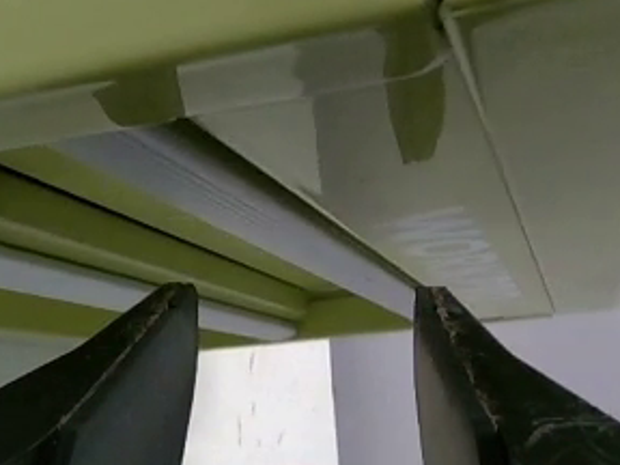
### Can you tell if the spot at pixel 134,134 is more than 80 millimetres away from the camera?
Yep.

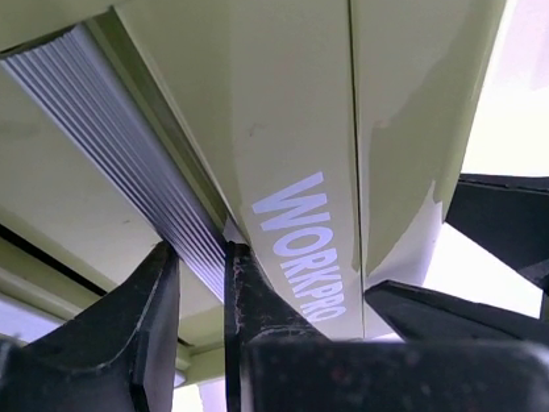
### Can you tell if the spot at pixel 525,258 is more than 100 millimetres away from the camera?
Yep.

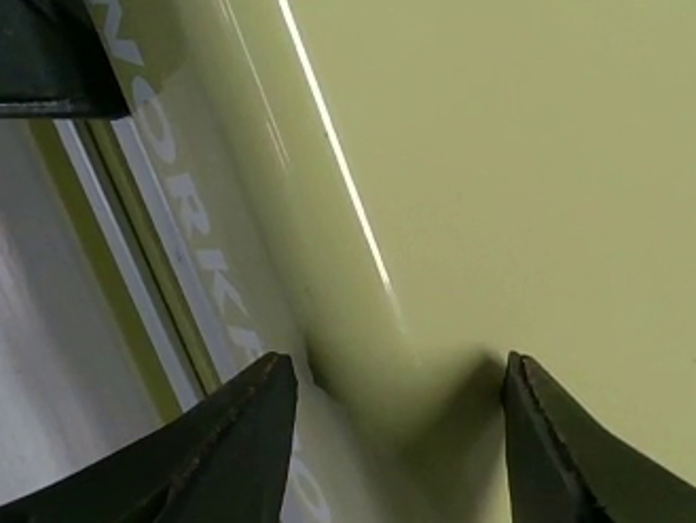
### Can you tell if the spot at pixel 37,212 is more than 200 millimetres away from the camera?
Yep.

